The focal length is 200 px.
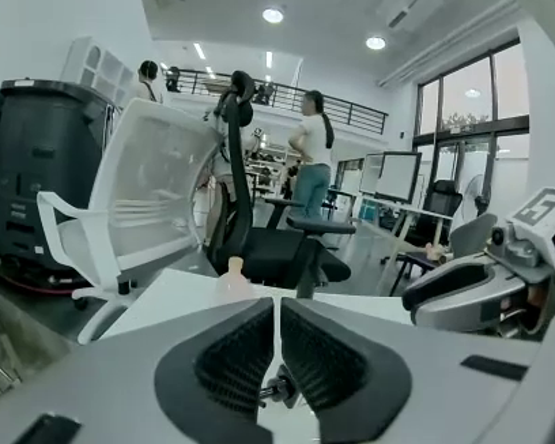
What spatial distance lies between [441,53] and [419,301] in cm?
631.8

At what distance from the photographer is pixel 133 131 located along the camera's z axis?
1.401 feet

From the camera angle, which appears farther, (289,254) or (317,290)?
(317,290)

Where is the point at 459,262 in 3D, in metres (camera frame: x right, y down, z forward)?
(0.214, 0.053, 0.198)

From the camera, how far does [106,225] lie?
0.477 m

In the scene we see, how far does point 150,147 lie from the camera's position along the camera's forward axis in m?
0.504

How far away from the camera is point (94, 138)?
774 mm

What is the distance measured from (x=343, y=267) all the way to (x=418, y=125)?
6.160m

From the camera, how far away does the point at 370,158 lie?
213.4 centimetres

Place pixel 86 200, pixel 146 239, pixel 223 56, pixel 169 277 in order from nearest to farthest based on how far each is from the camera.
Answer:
pixel 169 277 → pixel 146 239 → pixel 86 200 → pixel 223 56

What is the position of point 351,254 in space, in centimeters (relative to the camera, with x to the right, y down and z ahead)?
(92.7, 41.3, 251.5)

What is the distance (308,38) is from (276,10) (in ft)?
4.183

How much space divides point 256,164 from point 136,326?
574.7cm

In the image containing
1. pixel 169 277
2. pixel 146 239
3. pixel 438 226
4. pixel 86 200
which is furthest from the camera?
pixel 438 226

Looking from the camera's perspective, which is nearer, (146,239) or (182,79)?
(146,239)

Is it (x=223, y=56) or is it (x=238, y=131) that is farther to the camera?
(x=223, y=56)

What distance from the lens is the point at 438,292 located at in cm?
20.2

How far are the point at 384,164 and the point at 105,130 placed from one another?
7.309 feet

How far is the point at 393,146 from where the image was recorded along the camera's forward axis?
17.659 ft

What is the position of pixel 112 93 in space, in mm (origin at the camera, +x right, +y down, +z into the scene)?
(-2116, -1576, 1867)

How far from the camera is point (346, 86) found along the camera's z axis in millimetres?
5323

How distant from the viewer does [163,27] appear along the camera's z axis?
4.028 metres

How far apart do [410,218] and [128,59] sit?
3.911m
